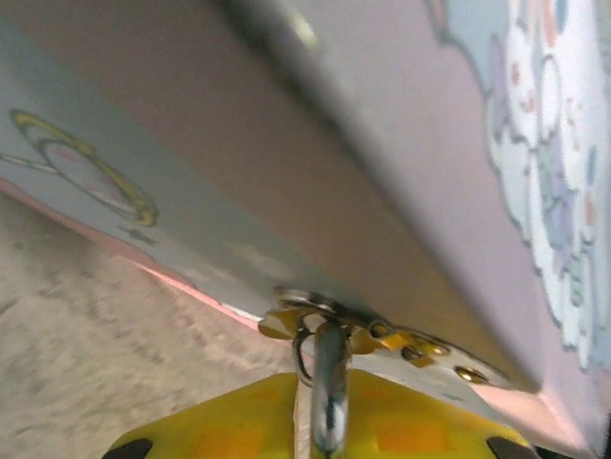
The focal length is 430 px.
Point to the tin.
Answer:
[504, 131]

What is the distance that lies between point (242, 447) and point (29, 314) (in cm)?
4.5

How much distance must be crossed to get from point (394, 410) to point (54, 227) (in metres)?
0.068

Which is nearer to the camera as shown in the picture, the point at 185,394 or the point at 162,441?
the point at 162,441

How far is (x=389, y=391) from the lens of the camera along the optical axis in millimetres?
76

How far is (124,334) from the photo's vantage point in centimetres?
8.9

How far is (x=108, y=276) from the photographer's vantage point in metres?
0.086

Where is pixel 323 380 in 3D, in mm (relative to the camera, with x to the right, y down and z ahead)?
(3, 24, 68)

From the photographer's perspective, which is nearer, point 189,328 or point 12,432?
point 12,432

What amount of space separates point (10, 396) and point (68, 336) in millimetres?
13

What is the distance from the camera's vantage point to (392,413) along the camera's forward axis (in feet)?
0.230

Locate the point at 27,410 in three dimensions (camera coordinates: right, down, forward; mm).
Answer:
(-49, 32, 76)

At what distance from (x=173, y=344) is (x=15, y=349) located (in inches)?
1.24

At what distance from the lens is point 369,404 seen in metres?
0.072

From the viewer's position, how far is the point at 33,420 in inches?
3.01

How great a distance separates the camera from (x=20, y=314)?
74mm

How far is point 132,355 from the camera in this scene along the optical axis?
90 millimetres
